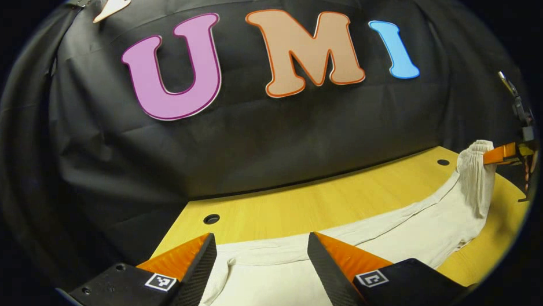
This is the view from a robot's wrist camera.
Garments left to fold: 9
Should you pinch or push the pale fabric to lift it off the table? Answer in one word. Pinch
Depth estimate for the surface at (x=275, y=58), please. Around 41.1 cm
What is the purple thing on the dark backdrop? It is a cut-out letter U.
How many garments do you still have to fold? 9 garments
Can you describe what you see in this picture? Your two gripper fingers reach over a yellow wooden table with a pale cloth on it, while another orange gripper holds the cloth at the right and colourful letters hang on a black backdrop.
